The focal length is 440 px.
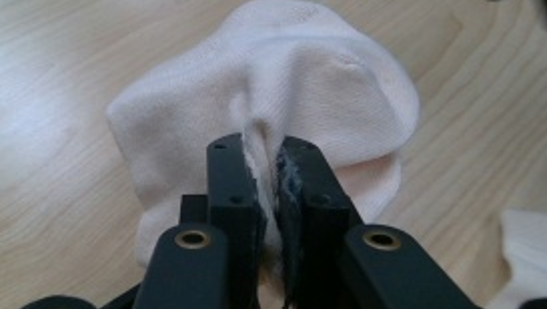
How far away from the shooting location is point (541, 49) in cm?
27.6

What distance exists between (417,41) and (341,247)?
231mm

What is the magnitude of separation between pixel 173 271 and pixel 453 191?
164 millimetres

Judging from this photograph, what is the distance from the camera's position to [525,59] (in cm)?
26.9

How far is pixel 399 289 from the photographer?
63mm

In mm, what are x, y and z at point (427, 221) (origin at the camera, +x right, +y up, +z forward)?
(62, -28, 187)

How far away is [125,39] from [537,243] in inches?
9.59

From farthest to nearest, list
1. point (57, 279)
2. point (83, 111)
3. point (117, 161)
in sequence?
1. point (83, 111)
2. point (117, 161)
3. point (57, 279)

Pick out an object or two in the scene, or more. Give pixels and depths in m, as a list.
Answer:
- bunched pale sock [293,77]: 0.105 m

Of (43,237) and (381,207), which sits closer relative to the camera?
(381,207)

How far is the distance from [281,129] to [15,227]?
13.9 centimetres

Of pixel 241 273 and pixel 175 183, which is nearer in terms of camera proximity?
pixel 241 273

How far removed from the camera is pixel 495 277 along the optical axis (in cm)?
17.1

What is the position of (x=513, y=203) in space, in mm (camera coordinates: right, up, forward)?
(100, -21, 196)

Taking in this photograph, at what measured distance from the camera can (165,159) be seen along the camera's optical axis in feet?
0.34

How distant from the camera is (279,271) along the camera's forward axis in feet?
0.29

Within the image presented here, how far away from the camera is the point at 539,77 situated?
0.26 meters

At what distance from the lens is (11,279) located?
15.7cm
